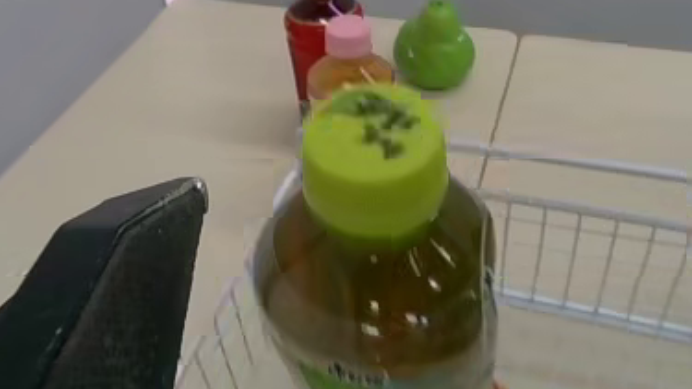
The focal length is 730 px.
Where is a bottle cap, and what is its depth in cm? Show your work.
Pixel: (373, 146)
Edge pixels: (303, 161), (445, 161)
Span in pixels = 445 − 303 = 142 px
Actual span ≈ 2.8 cm
Distance from the camera = focal length × actual span ÷ span in pixels = 730 × 2.8 ÷ 142 = 14.4 cm
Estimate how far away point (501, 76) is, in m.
0.673
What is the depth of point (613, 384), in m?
0.437
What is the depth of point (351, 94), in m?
0.160
